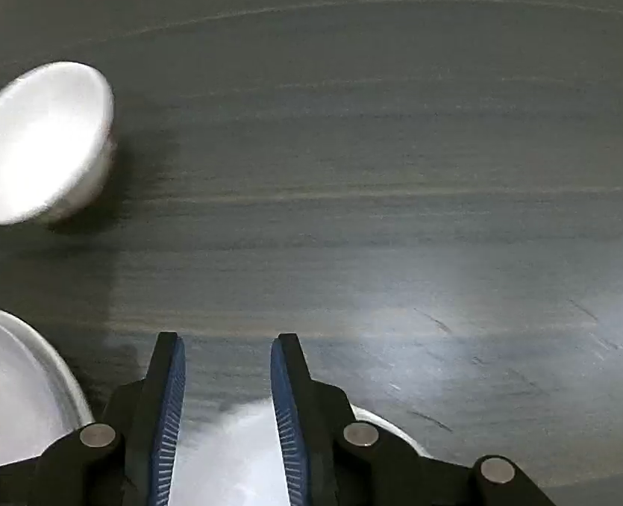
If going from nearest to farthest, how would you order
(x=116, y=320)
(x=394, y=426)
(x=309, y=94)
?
(x=394, y=426) → (x=116, y=320) → (x=309, y=94)

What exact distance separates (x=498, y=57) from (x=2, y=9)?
0.49 metres

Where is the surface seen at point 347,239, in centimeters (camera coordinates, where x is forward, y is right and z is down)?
(23.4, 1.8, -0.6)

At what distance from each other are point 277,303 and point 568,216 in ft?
0.54

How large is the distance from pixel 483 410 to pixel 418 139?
0.14 metres

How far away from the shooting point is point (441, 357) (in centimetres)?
20.9

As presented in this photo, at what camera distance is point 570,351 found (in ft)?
0.66

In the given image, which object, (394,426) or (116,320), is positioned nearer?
(394,426)

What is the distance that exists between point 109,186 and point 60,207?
46mm

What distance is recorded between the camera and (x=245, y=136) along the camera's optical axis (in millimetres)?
263

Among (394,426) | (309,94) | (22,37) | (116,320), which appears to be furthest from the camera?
(22,37)

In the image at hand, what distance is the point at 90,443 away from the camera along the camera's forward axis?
2.98 inches

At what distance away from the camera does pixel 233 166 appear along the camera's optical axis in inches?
10.10

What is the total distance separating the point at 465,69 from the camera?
0.26m

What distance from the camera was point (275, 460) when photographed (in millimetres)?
192

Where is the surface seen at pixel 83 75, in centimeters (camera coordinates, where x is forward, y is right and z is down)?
(23.5, -13.2, -10.6)

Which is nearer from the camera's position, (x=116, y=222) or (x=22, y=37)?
(x=116, y=222)

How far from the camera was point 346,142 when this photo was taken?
0.25 meters

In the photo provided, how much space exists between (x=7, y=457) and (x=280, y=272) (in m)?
0.19

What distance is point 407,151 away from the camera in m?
0.25

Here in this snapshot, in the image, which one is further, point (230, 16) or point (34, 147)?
point (230, 16)

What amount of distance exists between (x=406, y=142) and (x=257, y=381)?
0.488 feet

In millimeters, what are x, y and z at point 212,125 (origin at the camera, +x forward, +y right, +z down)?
(268, -59, -78)
